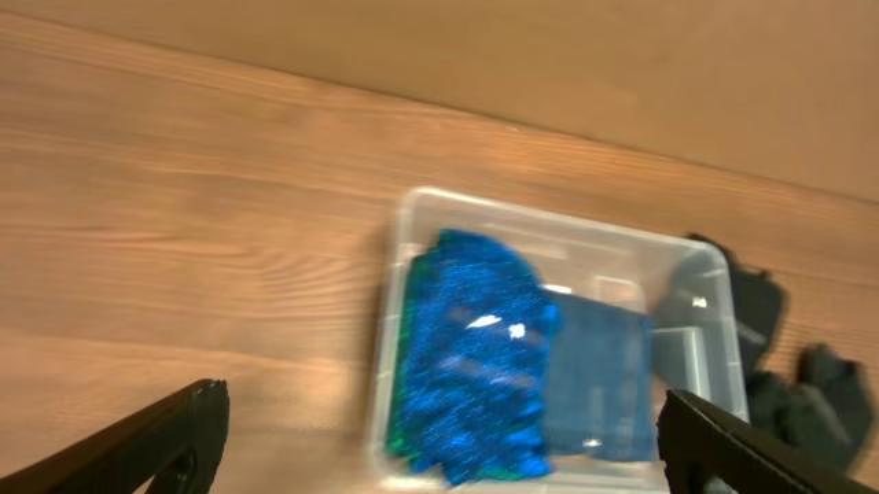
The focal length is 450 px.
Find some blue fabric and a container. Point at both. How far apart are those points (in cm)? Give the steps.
Blue fabric: pixel (599, 417), depth ≈ 49.5 cm
Container: pixel (651, 273), depth ≈ 60.1 cm
Gap across the image ≈ 18.9 cm
Depth gap = 60.1 − 49.5 = 10.6 cm
Straight-line distance = √(gap across the image² + depth gap²) = √(18.9² + 10.6²) = 21.7 cm
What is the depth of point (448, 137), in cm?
64.9
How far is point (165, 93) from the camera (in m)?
0.561
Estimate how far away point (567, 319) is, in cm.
52.1
